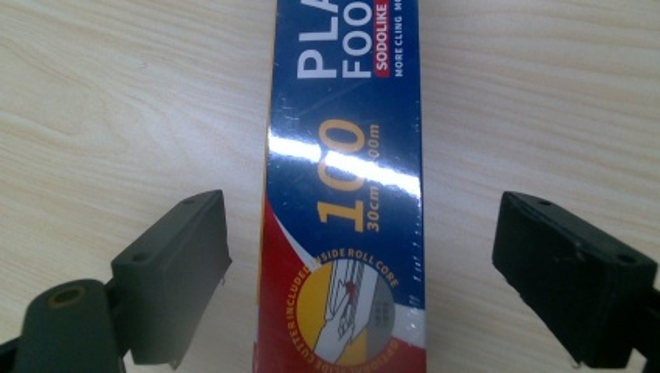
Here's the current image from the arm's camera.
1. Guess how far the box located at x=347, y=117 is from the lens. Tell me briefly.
The box located at x=347, y=117 lies at roughly 0.111 meters from the camera.
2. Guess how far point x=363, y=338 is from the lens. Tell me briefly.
Point x=363, y=338 lies at roughly 0.100 meters from the camera.
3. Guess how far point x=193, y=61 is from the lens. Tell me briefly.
Point x=193, y=61 lies at roughly 0.176 meters from the camera.
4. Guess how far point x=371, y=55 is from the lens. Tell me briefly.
Point x=371, y=55 lies at roughly 0.113 meters from the camera.
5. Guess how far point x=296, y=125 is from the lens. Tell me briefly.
Point x=296, y=125 lies at roughly 0.112 meters from the camera.
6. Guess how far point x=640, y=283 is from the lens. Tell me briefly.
Point x=640, y=283 lies at roughly 0.064 meters from the camera.
